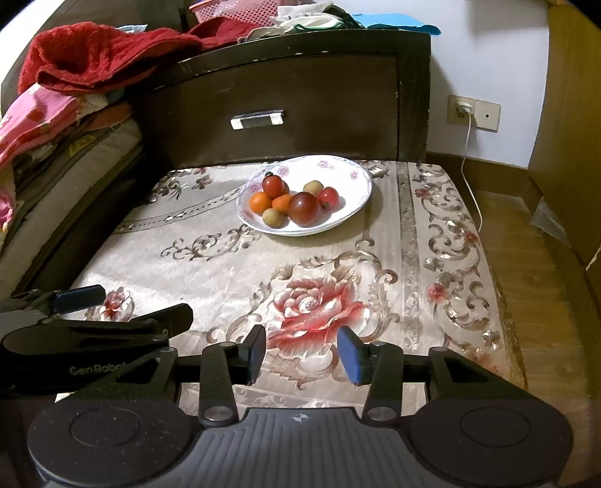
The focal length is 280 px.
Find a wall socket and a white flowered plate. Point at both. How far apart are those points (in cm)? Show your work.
Wall socket: at (487, 114), depth ≈ 58.8 cm
White flowered plate: at (337, 172), depth ≈ 39.2 cm
Gap across the image ≈ 57.2 cm
Depth gap = 58.8 - 39.2 = 19.6 cm
Distance = sqrt(gap across the image^2 + depth gap^2) = sqrt(57.2^2 + 19.6^2) = 60.5 cm
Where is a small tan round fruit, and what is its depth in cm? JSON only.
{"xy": [316, 185], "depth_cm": 36.0}
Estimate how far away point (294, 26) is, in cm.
30.2
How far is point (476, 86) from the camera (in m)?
0.542
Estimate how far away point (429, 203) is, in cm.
34.1
